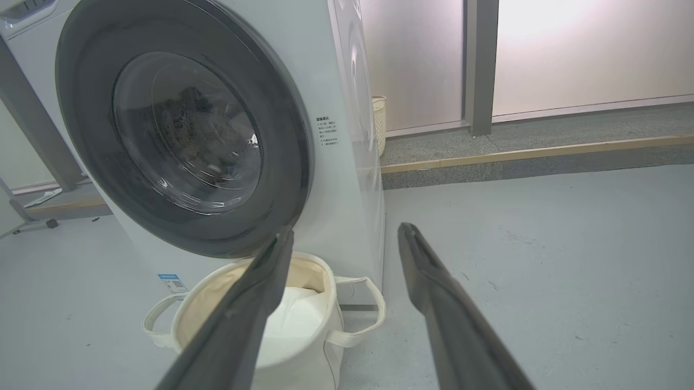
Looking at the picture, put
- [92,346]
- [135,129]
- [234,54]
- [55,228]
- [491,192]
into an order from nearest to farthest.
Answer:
[234,54] → [135,129] → [92,346] → [491,192] → [55,228]

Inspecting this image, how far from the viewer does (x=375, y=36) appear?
45.31 inches

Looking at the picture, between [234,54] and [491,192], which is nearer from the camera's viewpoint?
[234,54]

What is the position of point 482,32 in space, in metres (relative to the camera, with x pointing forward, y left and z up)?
(1.005, -0.531, 0.624)

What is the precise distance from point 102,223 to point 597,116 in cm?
261.3

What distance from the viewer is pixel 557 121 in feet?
3.87

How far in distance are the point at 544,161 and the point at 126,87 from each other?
1297mm

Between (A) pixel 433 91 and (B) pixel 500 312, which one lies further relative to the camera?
(A) pixel 433 91

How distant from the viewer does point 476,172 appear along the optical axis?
109.5cm

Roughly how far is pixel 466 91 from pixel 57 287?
1.91 m

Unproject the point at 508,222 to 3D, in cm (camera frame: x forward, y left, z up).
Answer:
(85.1, -52.8, -9.2)

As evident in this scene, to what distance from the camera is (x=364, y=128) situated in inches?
23.41

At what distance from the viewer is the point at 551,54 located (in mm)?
1078

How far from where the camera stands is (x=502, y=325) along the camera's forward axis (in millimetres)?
562

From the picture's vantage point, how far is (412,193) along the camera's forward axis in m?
1.14

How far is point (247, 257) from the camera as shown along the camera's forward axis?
22.86 inches

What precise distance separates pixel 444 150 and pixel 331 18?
0.93 m

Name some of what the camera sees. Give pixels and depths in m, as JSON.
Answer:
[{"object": "clothes", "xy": [298, 318], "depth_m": 0.526}]
